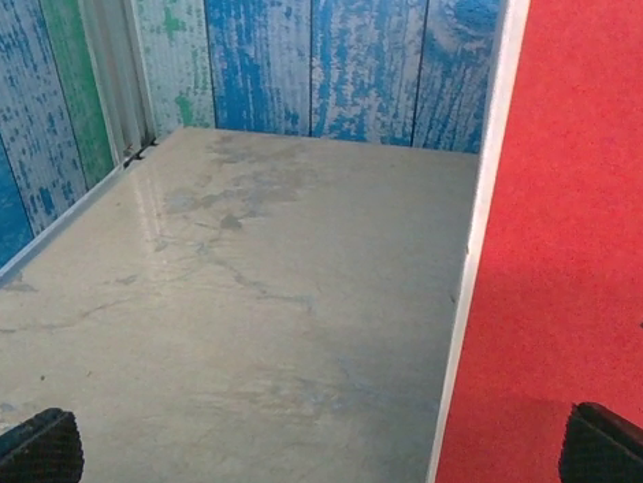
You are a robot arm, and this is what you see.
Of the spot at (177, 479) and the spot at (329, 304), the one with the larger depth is the spot at (329, 304).
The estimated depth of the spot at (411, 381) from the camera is 25.7 centimetres.
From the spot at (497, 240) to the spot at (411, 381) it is 17.6 centimetres.
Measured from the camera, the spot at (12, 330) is 28.3 centimetres away.
